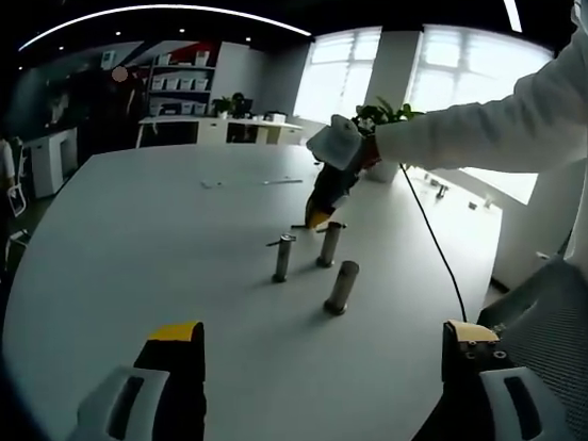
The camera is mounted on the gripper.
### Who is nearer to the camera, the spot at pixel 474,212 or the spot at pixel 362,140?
The spot at pixel 362,140

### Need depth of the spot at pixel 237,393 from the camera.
14 cm

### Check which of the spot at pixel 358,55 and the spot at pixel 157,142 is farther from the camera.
The spot at pixel 157,142

